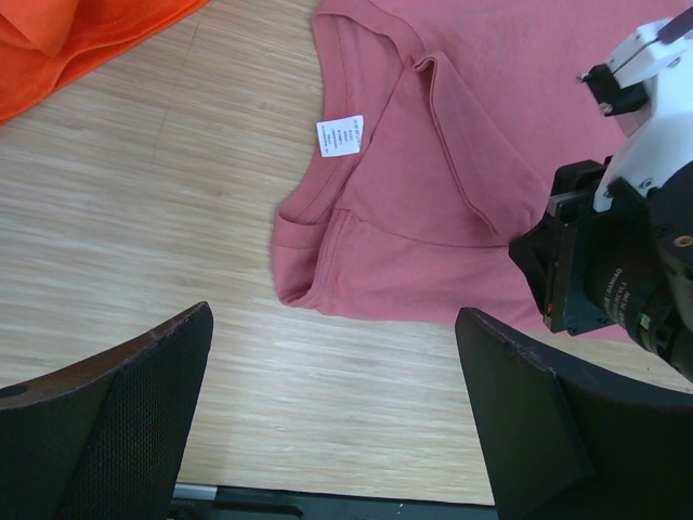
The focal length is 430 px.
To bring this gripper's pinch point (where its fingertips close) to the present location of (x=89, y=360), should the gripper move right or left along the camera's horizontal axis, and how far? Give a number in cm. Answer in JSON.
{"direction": "left", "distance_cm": 5.5}

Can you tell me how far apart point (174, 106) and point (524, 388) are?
0.956ft

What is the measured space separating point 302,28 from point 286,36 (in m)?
0.013

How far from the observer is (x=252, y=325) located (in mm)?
321

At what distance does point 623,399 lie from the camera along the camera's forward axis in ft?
0.219

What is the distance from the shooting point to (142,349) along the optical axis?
101 mm

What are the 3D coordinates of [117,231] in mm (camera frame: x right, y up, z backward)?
(-161, 22, -295)

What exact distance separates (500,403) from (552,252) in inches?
5.98

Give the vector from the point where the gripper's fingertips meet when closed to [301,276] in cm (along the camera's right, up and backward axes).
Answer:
(-3.1, 0.7, -17.3)

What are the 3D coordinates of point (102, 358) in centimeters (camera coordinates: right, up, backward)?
(-5.6, -2.2, -9.6)

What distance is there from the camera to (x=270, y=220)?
317 millimetres

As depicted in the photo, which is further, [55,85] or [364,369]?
[364,369]

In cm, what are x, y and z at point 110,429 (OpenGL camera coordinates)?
(-4.6, -3.3, -8.2)

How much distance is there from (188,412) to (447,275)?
26.1 centimetres

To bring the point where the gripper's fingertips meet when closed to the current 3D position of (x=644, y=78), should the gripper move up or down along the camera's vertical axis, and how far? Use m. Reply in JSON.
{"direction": "up", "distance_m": 0.095}

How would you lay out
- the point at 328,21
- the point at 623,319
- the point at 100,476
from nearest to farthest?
the point at 100,476 → the point at 623,319 → the point at 328,21

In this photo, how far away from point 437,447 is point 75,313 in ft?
0.996

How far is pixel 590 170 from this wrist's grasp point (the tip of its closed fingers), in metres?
0.160

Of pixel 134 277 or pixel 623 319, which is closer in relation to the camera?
pixel 623 319

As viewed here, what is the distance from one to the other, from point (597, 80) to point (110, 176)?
0.971ft

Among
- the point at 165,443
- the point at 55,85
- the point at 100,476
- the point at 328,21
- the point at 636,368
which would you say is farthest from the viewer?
the point at 636,368

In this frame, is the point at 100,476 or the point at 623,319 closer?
the point at 100,476

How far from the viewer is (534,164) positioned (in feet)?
1.172

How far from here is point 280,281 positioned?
32.0cm

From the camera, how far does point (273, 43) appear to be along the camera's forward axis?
1.002ft

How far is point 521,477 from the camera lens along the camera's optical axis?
99 millimetres

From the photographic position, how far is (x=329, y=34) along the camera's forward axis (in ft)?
1.025
